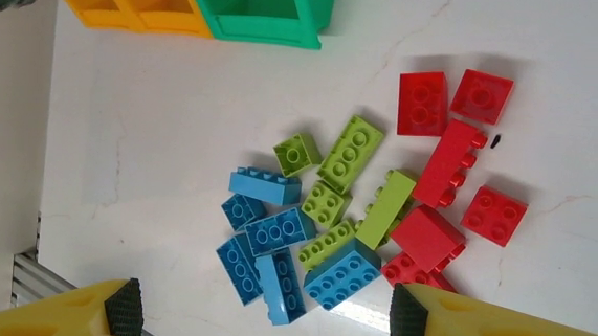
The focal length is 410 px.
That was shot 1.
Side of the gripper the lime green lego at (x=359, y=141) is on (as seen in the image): right
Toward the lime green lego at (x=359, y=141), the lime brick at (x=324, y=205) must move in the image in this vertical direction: up.
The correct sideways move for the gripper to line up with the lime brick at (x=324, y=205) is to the right.
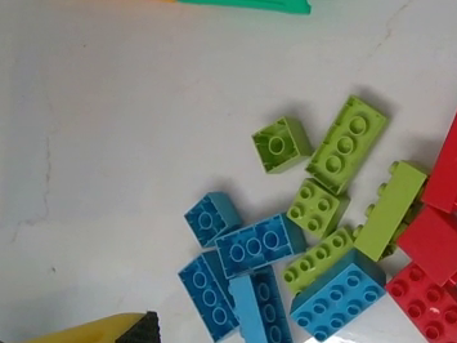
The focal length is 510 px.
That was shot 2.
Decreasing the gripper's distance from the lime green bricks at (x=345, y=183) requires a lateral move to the right.
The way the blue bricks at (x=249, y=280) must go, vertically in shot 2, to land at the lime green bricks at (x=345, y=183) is up.
